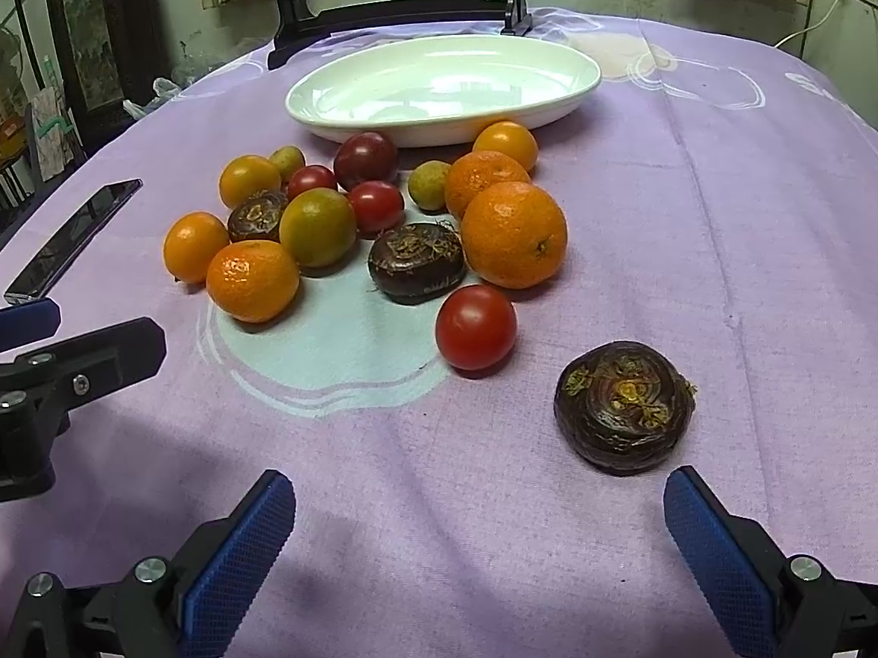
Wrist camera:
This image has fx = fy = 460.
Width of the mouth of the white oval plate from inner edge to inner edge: 24.0cm
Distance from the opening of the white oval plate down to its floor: 3.1cm
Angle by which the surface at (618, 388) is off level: 8°
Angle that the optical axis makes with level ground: 48°
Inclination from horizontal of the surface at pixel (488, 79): 3°
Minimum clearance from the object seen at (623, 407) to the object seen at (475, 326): 2.4cm
